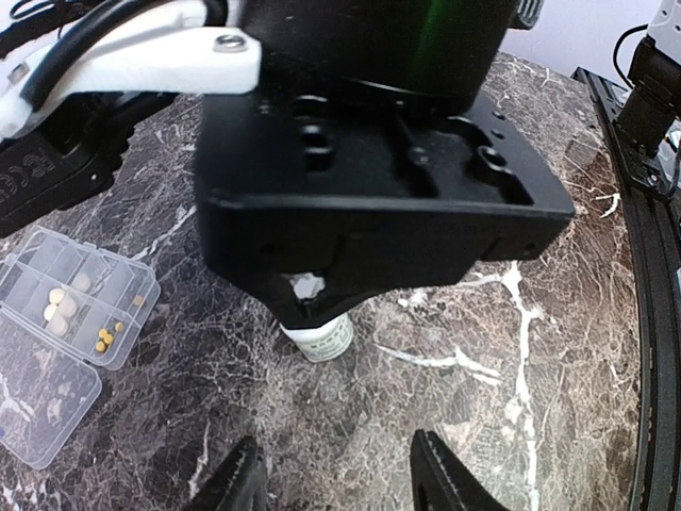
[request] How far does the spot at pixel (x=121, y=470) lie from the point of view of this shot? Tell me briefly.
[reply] About 14.3 centimeters from the camera.
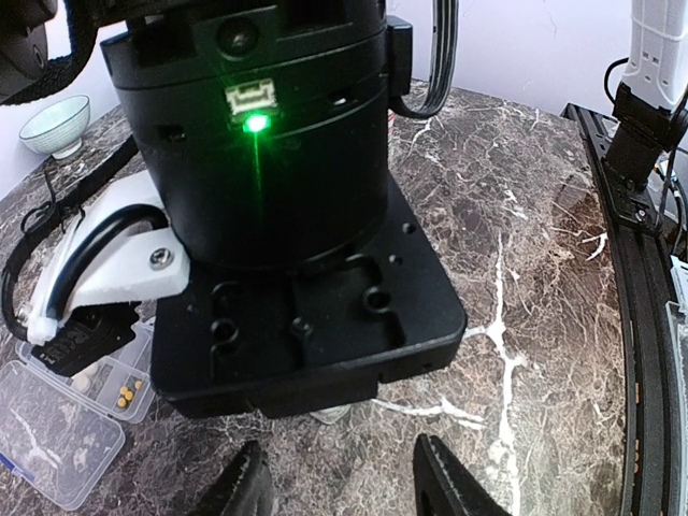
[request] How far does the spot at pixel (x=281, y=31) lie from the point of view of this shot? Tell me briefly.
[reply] About 4.4 centimeters from the camera.
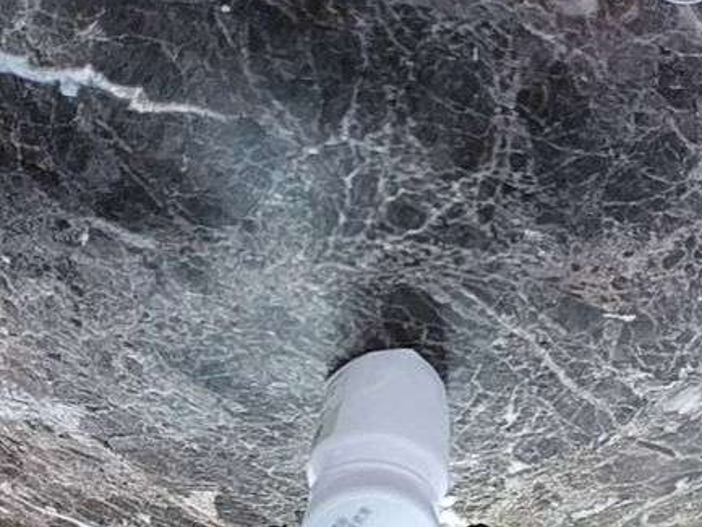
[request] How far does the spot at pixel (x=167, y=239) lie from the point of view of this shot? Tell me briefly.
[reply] About 12.1 centimeters from the camera.
